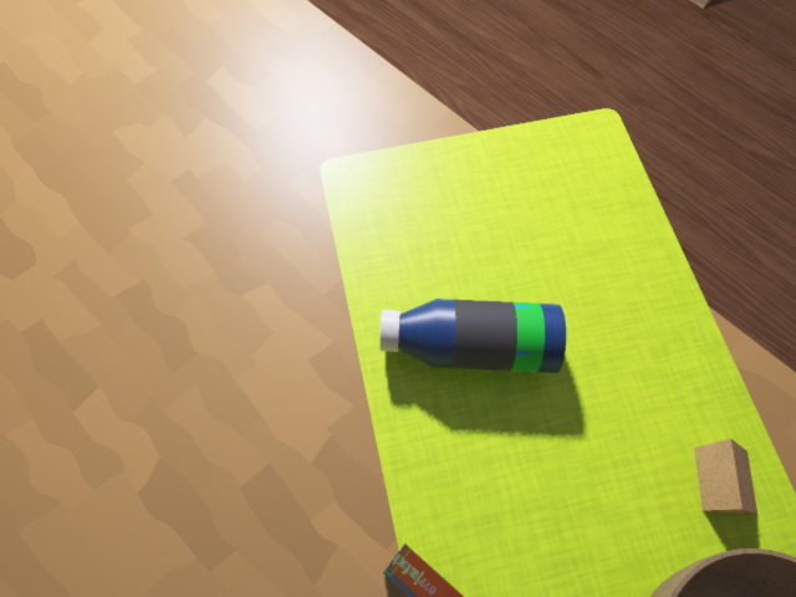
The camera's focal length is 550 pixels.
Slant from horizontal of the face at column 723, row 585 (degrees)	0 degrees
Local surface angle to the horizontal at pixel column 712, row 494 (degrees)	90 degrees
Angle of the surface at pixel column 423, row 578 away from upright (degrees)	90 degrees
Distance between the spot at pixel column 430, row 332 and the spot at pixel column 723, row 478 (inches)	8.4 inches
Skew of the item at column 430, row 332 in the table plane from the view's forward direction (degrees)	89 degrees
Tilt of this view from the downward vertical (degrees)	22 degrees
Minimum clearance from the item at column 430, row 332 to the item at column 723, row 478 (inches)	4.4 inches
